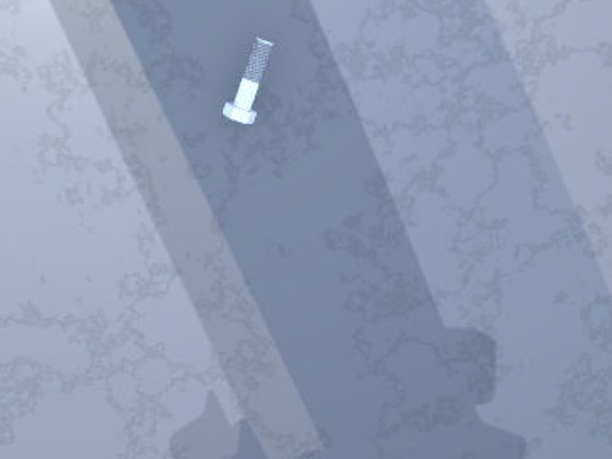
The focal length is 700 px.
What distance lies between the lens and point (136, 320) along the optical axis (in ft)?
1.39

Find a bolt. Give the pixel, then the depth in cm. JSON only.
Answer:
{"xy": [248, 86], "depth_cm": 37.4}

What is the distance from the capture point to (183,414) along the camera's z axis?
449mm

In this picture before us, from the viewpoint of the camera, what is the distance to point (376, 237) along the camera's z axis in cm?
42.7

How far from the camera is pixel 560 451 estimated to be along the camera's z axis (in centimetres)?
49.8

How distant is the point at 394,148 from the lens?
41.1 centimetres

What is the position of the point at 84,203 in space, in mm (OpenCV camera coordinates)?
(-129, -15, 394)

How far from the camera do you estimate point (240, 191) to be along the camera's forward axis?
40.5 cm

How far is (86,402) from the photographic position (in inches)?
17.18

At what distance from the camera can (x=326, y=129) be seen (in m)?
0.40
